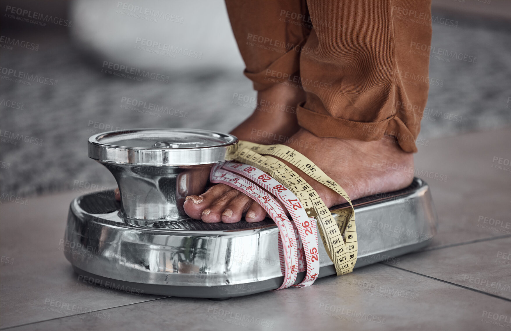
Say the depth of the scale platform. approximately 77.0 cm
